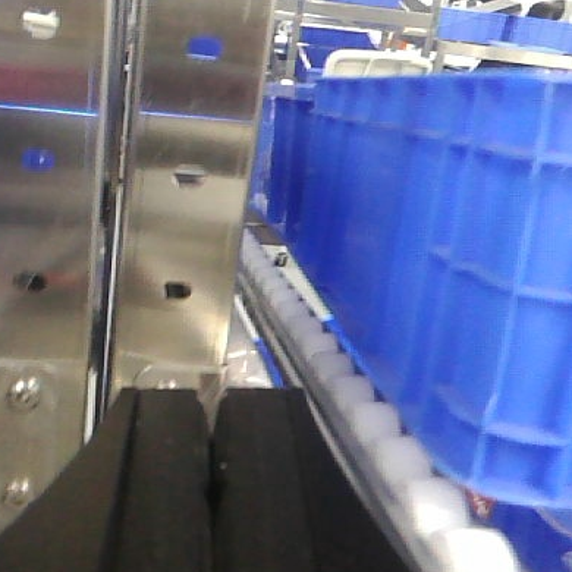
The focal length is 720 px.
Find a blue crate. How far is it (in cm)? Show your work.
Location: (508, 275)
Opposite edges: (477, 72), (477, 490)
Apparent span = 490 - 72 = 418 px
Real span: about 16.1 cm
Distance from the camera = focal length * real span / apparent span = 720 * 16.1 / 418 = 27.7 cm
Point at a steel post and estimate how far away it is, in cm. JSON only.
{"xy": [165, 159], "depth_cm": 27.4}
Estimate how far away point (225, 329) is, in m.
0.304
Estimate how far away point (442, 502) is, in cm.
31.3
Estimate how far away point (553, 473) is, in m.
0.271
